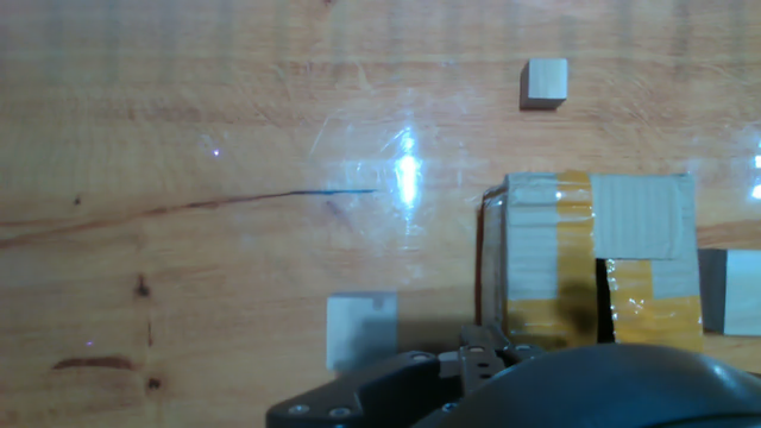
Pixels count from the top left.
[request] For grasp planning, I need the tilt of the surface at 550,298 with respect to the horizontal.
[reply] About 4°
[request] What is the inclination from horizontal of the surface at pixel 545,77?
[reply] About 1°
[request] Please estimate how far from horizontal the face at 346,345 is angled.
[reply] About 2°
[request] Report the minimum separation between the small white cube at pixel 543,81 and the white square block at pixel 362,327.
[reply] About 17.3 cm
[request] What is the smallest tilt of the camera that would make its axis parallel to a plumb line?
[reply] About 3°
